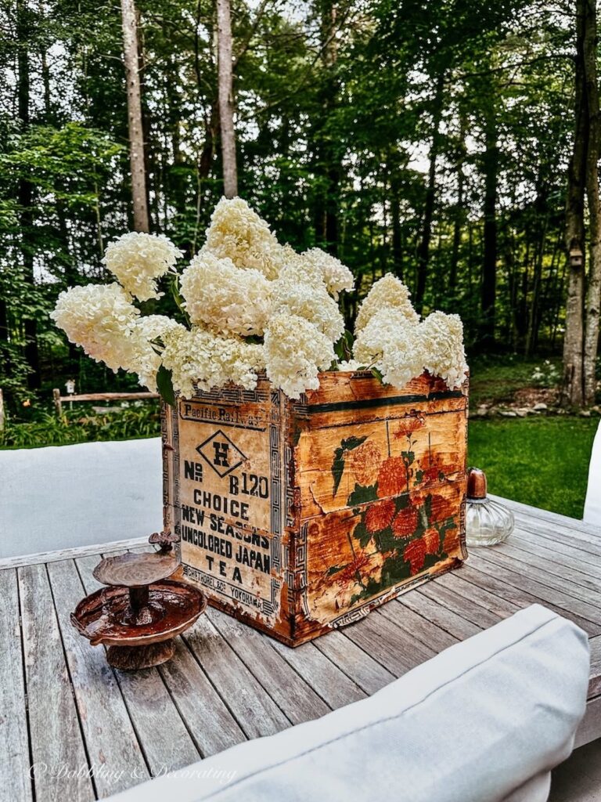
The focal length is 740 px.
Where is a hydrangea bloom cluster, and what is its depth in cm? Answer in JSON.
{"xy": [253, 313], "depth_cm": 118.5}
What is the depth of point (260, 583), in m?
1.199
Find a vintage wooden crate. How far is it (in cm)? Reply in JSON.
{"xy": [316, 497], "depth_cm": 116.5}
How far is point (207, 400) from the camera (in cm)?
128.4
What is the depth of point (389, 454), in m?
1.294
